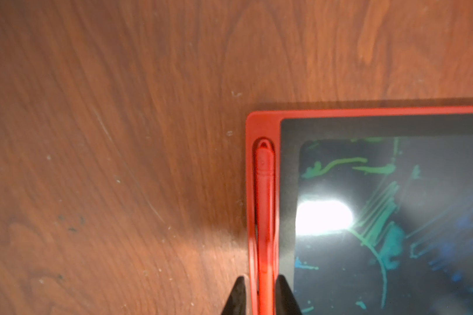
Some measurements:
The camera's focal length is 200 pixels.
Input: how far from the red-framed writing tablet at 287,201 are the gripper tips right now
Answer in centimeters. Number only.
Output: 3.8
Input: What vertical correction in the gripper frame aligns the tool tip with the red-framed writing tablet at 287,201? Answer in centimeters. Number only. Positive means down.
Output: -3.0
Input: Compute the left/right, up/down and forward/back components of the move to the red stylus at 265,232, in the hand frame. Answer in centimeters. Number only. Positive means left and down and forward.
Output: -0.1, -1.9, 1.1
